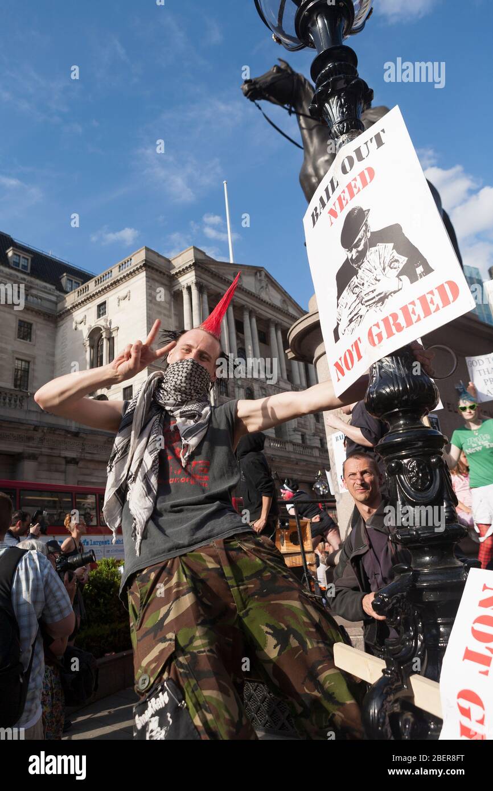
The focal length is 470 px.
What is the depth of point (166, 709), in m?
1.50
